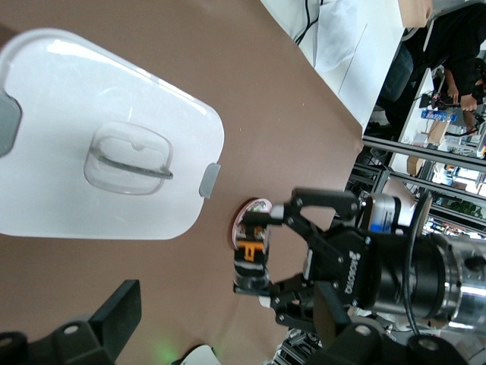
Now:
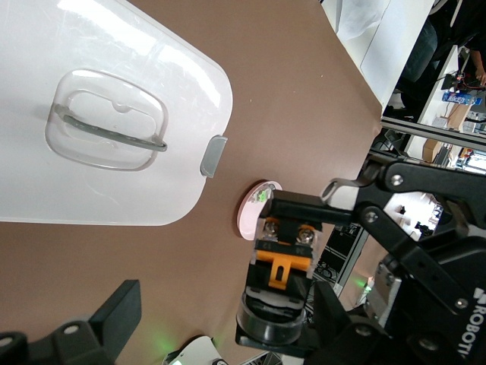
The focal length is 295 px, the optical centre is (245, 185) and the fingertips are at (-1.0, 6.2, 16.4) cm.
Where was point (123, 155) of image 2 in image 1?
[138, 183]
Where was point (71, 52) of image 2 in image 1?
[103, 110]
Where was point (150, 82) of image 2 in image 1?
[159, 126]
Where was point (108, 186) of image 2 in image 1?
[127, 208]
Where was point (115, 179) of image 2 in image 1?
[133, 202]
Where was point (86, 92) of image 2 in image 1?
[113, 137]
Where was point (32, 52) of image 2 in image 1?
[77, 113]
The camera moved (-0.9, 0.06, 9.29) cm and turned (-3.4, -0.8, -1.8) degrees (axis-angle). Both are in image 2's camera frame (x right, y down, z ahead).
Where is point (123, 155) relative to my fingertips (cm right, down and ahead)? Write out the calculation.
Match in image 1: (138, 183)
Lens distortion: small
Without the rotation = (138, 183) rotated by (3.4, 0.8, 1.8) degrees = (143, 162)
Disparity in x = 143 - 123 = 20 px
Pixels from centre = 143 - 245 = -102 px
Depth = (focal length × move right - pixels from centre × move ahead) / disparity = (295 × (-0.9) - (-102) × 9.29) / 20 = (-265.5 - (-947.58)) / 20 = 682.08 / 20 = 34.1 cm
Right of the camera = (x - centre x) × depth / focal length = (123 - 245) × 34.1 / 295 = -14.1 cm
Down from the camera = (y - centre y) × depth / focal length = (155 - 185) × 34.1 / 295 = -3.5 cm
Offset = (right, down, depth) - fingertips = (-14.1, -3.5, 34.1) - (-1.0, 6.2, 16.4) = (-13.1, -9.7, 17.7) cm
If I closed now, would that point be between the fingertips? no
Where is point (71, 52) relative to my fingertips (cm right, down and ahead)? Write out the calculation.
Match in image 1: (103, 110)
Lens distortion: small
Without the rotation = (103, 110) rotated by (3.4, 0.8, 1.8) degrees = (108, 87)
Disparity in x = 108 - 71 = 37 px
Pixels from centre = 108 - 245 = -137 px
Depth = (focal length × move right - pixels from centre × move ahead) / disparity = (295 × (-0.9) - (-137) × 9.29) / 37 = (-265.5 - (-1272.73)) / 37 = 1007.23 / 37 = 27.2 cm
Right of the camera ≈ -16.3 cm
Down from the camera ≈ -12.4 cm
Offset = (right, down, depth) - fingertips = (-16.3, -12.4, 27.2) - (-1.0, 6.2, 16.4) = (-15.3, -18.6, 10.8) cm
If I closed now, would that point be between the fingertips? no
